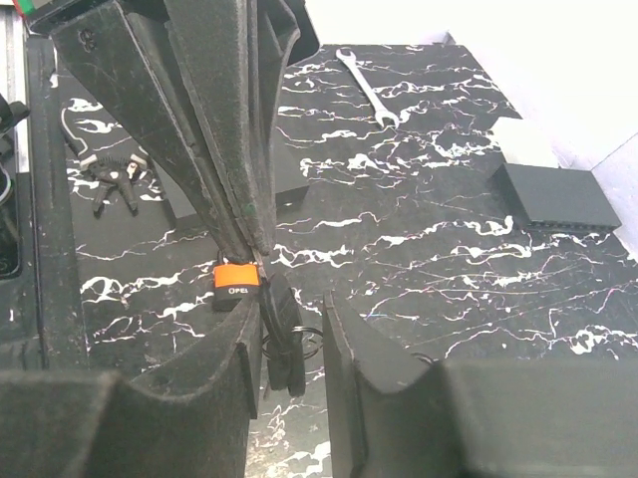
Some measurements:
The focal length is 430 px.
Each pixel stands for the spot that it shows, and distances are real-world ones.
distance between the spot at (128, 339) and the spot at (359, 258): 26 cm
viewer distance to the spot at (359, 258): 50 cm
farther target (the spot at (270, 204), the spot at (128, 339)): The spot at (128, 339)
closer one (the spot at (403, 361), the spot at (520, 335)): The spot at (403, 361)
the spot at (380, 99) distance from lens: 67 cm
